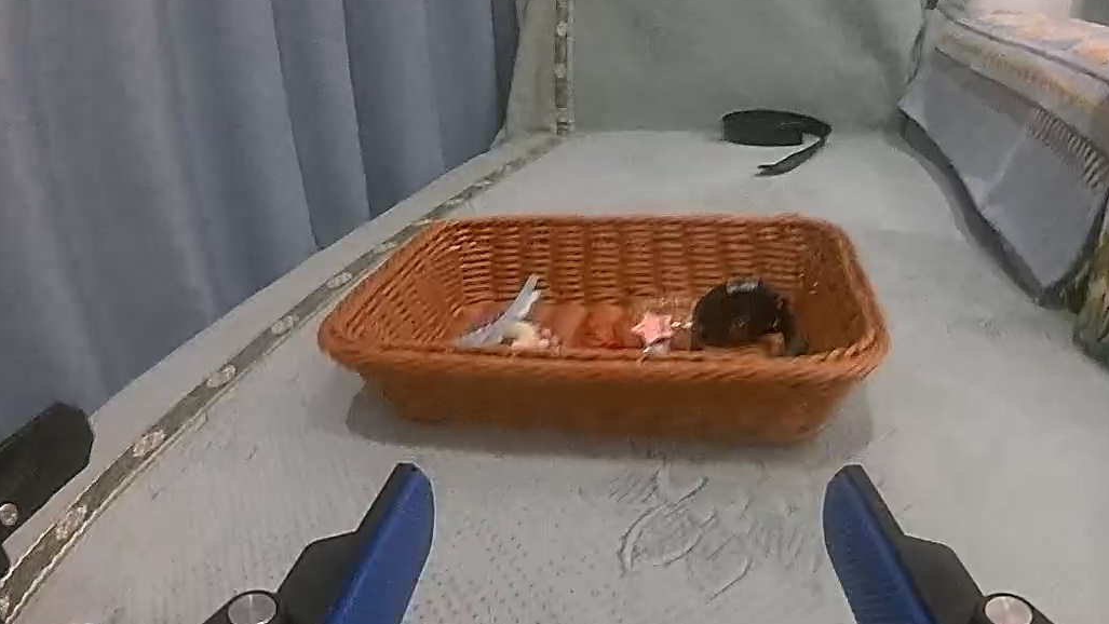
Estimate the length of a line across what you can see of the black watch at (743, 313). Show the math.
Actual size: about 5.7 cm
Endpoints: (694, 308), (796, 320)
Size in pixels = sqrt((796 - 694)^2 + (320 - 308)^2) = 103 px
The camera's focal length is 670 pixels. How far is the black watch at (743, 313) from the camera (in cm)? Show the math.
Depth = focal length * actual size / size in pixels = 670 * 5.7 / 103 = 37.1 cm
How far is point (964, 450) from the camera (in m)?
0.313
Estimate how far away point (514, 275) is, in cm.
46.9
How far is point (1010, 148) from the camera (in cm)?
60.7
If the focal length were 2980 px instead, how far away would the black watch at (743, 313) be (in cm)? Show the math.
Depth = focal length * actual size / size in pixels = 2980 * 5.7 / 103 = 164.9 cm
